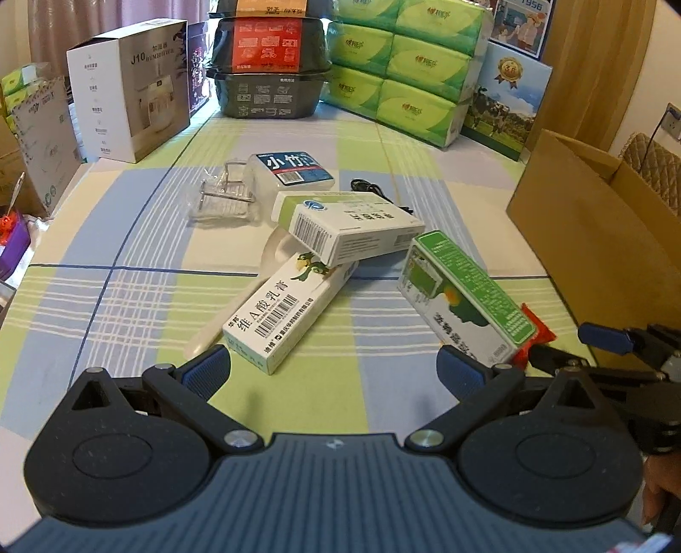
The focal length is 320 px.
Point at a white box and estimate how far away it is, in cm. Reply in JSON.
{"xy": [275, 317], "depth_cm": 20.5}
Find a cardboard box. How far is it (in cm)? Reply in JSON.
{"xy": [606, 238], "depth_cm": 21.6}
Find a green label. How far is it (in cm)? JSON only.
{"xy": [469, 277], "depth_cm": 21.2}
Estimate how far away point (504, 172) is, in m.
0.460
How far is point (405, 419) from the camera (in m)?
0.192
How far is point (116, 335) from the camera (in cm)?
20.1
